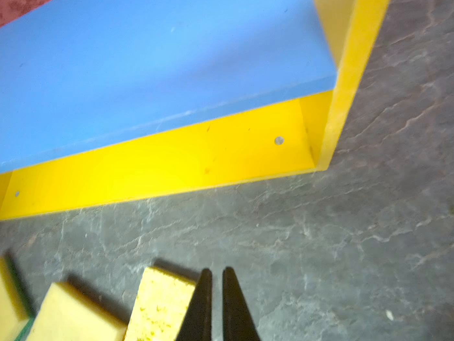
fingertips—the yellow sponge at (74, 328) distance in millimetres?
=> about 247mm
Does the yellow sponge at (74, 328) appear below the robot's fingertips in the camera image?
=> yes
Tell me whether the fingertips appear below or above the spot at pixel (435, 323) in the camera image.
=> above
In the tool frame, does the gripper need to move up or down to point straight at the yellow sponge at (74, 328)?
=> down
